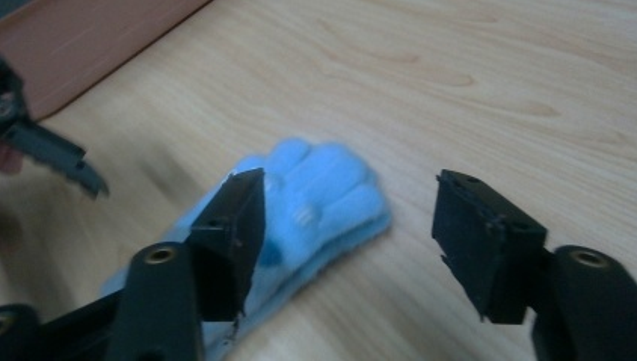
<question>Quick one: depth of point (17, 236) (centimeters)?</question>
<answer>21.5</answer>
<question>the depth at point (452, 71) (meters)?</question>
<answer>0.220</answer>
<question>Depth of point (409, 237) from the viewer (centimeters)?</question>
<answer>16.7</answer>
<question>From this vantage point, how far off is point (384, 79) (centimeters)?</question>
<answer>22.8</answer>
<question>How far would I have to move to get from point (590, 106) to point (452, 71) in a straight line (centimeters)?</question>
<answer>8.0</answer>
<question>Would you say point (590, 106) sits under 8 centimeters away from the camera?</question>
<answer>No</answer>
